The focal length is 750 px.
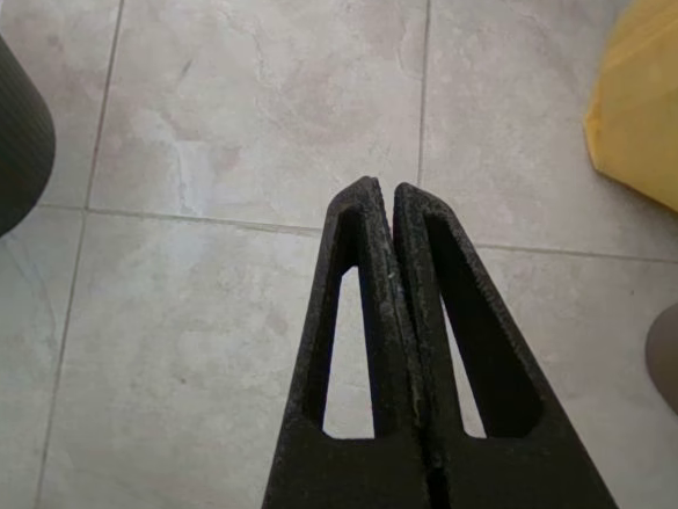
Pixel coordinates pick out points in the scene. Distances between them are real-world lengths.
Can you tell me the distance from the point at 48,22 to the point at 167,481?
1.475ft

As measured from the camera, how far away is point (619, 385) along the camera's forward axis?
658 millimetres

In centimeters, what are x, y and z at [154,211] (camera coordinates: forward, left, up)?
(68.1, 17.0, 4.0)

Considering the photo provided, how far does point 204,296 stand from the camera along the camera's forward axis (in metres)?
0.667

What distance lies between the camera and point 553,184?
69.5 centimetres

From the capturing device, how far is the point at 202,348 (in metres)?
0.657

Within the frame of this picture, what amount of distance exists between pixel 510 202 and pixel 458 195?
1.91 inches

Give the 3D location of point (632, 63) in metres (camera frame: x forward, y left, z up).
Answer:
(0.629, -0.248, 0.163)

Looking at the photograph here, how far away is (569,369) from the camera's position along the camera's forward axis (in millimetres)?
660

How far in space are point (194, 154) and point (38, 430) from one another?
27.9 cm

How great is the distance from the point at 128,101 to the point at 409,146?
27.0 cm

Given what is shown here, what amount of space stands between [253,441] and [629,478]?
324 millimetres

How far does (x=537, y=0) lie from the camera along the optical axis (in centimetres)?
73.0

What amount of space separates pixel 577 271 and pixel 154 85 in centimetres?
43.2

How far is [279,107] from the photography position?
2.307 ft

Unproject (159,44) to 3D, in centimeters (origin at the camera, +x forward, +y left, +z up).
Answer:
(71.3, 17.5, 20.3)

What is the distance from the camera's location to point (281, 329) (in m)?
0.662

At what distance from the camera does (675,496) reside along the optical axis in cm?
63.8
